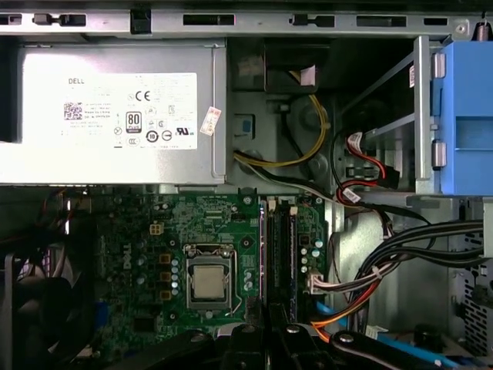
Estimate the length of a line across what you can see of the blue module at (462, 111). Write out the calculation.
True span ≈ 8.0 cm
Edge pixels: (462, 42), (462, 195)
Apparent span = 195 − 42 = 153 px
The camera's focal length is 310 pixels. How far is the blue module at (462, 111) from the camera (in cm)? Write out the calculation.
Depth = focal length × true span / apparent span = 310 × 8.0 / 153 = 16.2 cm
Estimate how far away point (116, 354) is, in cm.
30.8
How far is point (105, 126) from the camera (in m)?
0.169
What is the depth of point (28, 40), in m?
0.165
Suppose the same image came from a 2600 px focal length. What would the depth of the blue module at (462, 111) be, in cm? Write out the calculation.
Depth = focal length × true span / apparent span = 2600 × 8.0 / 153 = 135.9 cm
